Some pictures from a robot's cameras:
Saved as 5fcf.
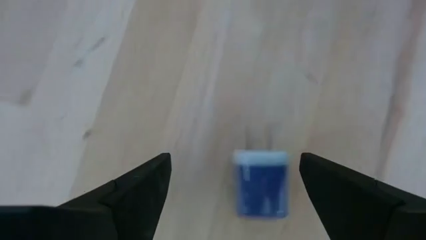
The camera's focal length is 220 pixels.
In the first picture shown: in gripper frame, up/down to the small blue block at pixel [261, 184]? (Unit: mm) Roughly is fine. 11 mm down
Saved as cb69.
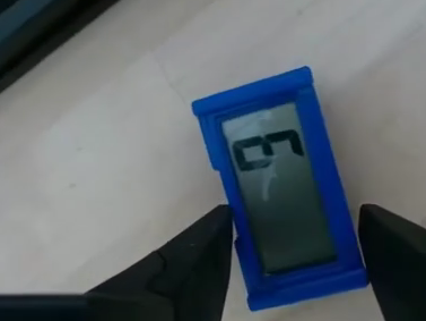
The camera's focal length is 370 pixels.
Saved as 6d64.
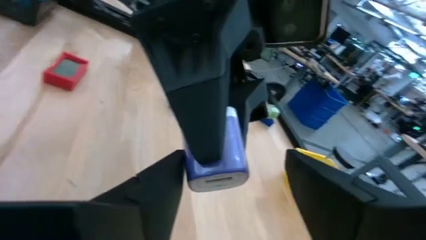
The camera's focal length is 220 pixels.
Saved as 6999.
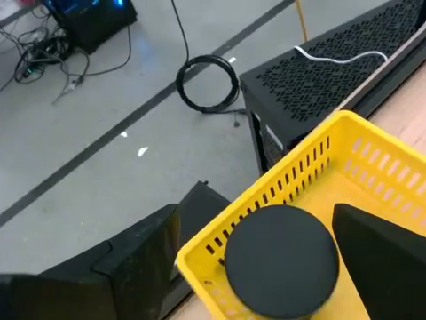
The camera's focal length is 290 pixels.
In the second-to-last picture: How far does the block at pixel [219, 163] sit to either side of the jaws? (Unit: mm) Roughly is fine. 8 mm to the left
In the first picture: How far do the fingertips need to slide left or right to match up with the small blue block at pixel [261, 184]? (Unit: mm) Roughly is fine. 14 mm to the right
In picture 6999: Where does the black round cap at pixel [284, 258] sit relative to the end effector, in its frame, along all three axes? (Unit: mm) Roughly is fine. 12 mm to the right, 18 mm down and 3 mm back
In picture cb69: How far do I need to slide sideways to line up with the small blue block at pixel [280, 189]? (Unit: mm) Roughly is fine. 4 mm to the left
